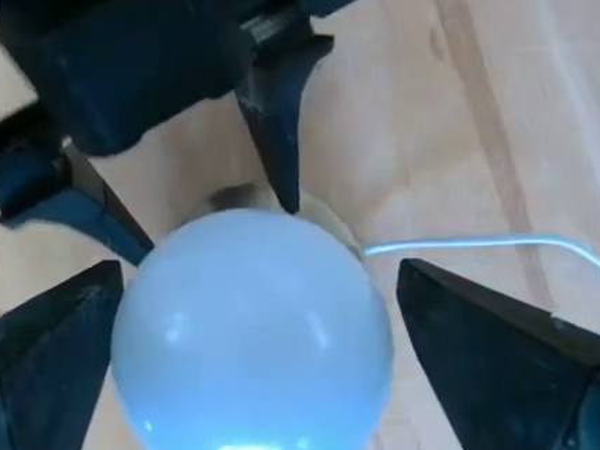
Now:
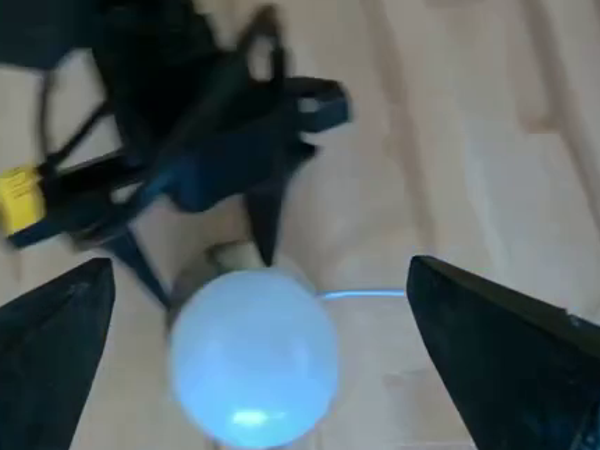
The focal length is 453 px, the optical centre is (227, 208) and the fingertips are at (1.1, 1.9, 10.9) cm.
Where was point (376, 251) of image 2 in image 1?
[432, 187]
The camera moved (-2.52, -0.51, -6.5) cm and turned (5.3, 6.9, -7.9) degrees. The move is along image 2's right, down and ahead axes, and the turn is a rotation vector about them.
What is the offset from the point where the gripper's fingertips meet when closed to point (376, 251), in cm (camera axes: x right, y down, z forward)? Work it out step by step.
Same point in image 1: (432, 187)
Lens distortion: small
With the camera's turn undone = (432, 187) rotated by (-5.3, -6.9, 7.9) degrees = (368, 252)
Shift in x = 368 - 376 = -8 px, too small to triangulate
Depth ≈ 29.9 cm
Right of the camera = (x - centre x) · depth / focal length = (376 - 227) · 29.9 / 453 = 9.8 cm
Down from the camera = (y - centre y) · depth / focal length = (251 - 208) · 29.9 / 453 = 2.8 cm
From the fingertips = (right, down, depth) - fingertips = (9.8, 2.8, 29.9) - (1.1, 1.9, 10.9) = (8.7, 0.9, 19.0) cm
Between the fingers? no
